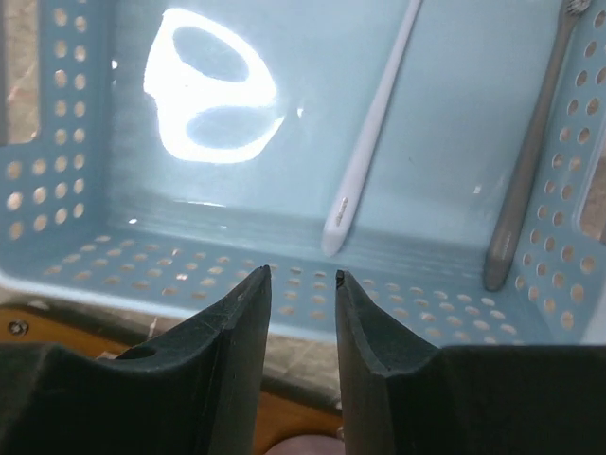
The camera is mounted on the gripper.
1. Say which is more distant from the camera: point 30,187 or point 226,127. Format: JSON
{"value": "point 226,127"}
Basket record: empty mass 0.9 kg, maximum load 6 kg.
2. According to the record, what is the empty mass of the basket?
0.9 kg
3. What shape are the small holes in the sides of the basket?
The small holes are round.
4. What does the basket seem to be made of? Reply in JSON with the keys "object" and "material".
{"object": "basket", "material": "plastic"}
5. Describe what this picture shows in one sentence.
Two black gripper fingers are above a light blue basket with holes in its sides, which holds a white and a grey long, thin object.
